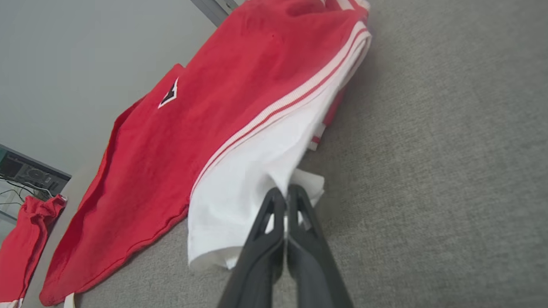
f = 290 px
### How much distance separates the camera from the point at (253, 97)?
7.5 in.

### Depth-wise, which is further back, the point at (111, 101) or the point at (236, 73)?
The point at (111, 101).

### What's the spatial distance between the point at (520, 117) and the point at (29, 111)?
46.5 in.

### Using depth, how far is the point at (253, 97) from the point at (149, 80)?
28.0 in.

### Not the pixel distance, the real one: how far is the point at (236, 73) from the point at (285, 100)?
2.1 in.

### From the camera, how far is the point at (149, 80)?
31.4 in.

